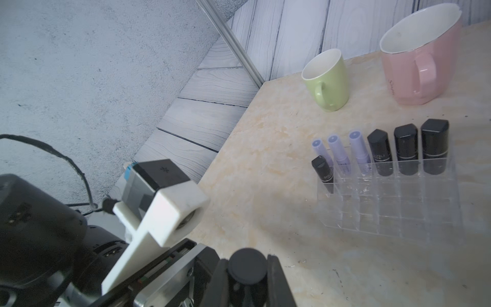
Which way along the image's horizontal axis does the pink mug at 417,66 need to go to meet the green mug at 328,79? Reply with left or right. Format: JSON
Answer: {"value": "left"}
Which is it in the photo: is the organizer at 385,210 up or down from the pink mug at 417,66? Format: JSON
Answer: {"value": "down"}
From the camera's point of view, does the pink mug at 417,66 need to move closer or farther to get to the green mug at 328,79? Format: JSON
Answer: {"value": "farther"}
